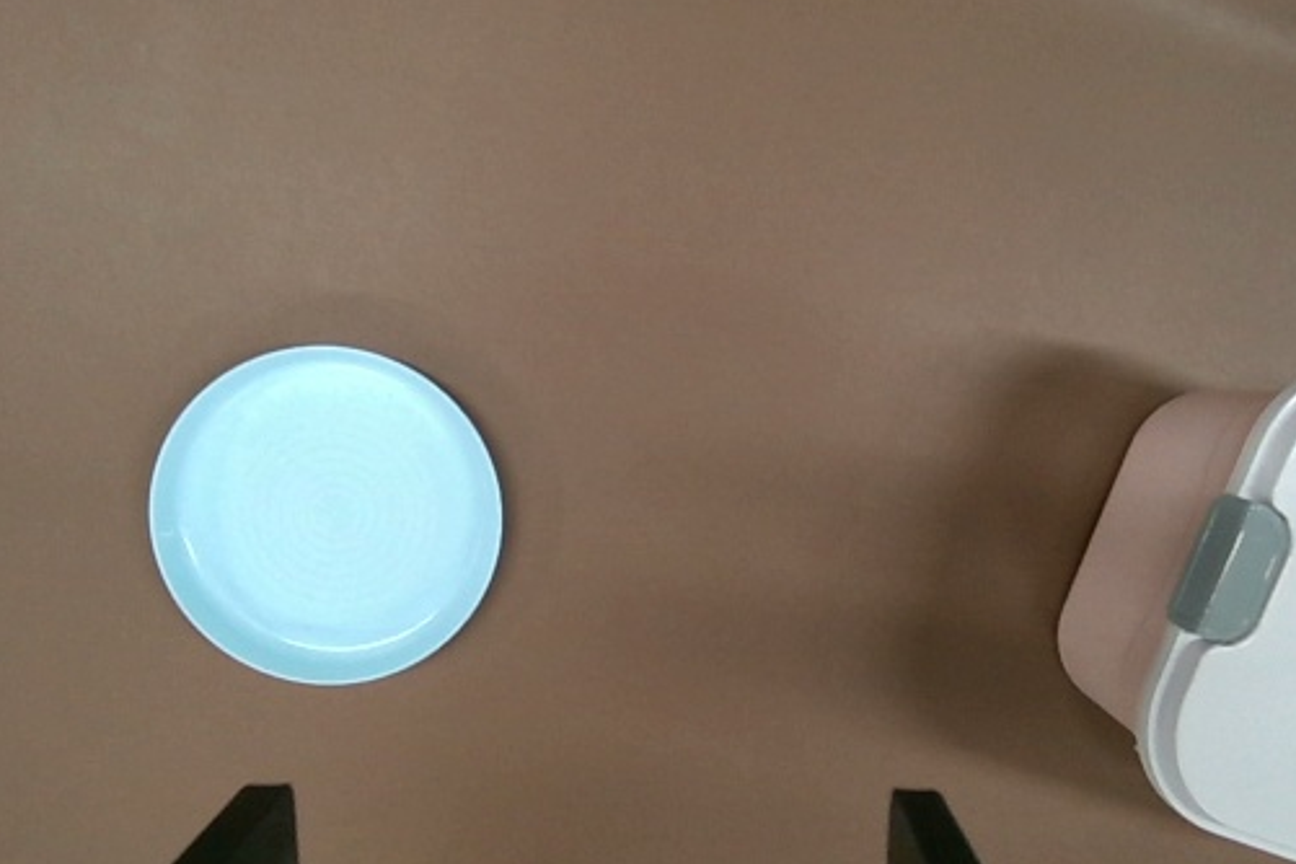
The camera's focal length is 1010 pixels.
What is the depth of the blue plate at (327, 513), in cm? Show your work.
Physical size: about 18.8 cm
Edge pixels: (148, 516), (503, 516)
Size in pixels = 503 - 148 = 355 px
Distance from the camera = focal length * physical size / size in pixels = 1010 * 18.8 / 355 = 53.5 cm
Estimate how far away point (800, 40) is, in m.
0.55
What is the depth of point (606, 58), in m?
0.54
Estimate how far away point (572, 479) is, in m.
0.57
